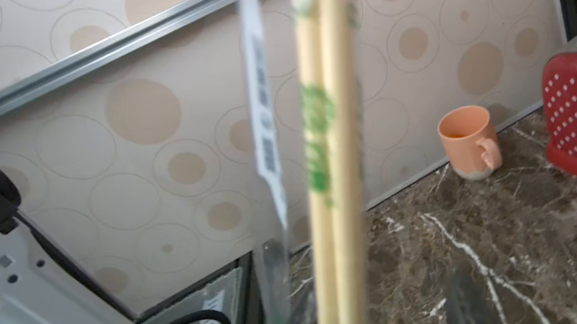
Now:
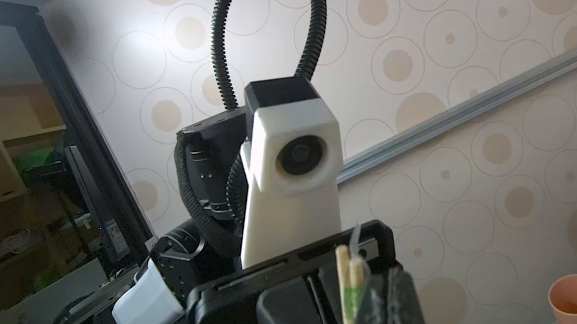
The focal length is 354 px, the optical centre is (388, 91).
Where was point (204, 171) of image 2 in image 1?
moved
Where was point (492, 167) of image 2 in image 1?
[385, 4]
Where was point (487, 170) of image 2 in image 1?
[380, 7]
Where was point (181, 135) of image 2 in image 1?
moved
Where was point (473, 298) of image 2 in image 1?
[365, 145]
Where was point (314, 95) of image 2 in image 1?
moved
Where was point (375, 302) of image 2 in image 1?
on the gripper
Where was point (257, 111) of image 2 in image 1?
moved
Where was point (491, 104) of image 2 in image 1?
out of view
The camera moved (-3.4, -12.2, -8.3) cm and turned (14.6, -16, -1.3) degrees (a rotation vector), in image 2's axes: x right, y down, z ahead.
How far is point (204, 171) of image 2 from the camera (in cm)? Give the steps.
Match in image 1: it moved, so can't triangulate
Estimated depth ~ 22.4 cm
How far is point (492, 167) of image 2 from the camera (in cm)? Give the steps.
Match in image 1: (385, 4)
Lens distortion: small, but non-square pixels can throw off triangulation
Estimated depth ~ 70.1 cm
